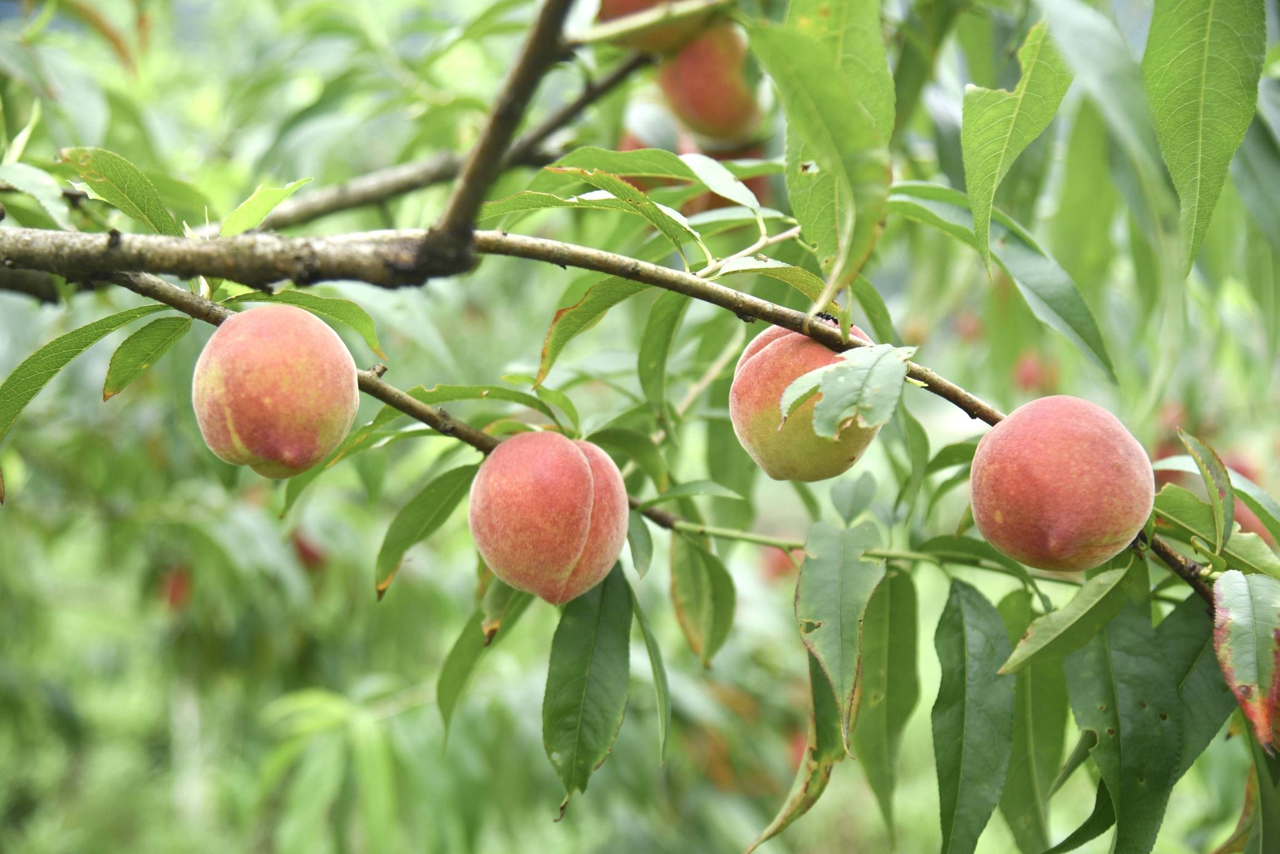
1. For this image, determine the depth of the spot at 522,506. I need it in cm.
47.7 centimeters
2. hey which is further back, the spot at 255,263 or the spot at 1262,158
the spot at 1262,158
3. how far away is the drooping leaf at 887,685 from the camera in this shot
I need it in cm.
53.6 centimeters
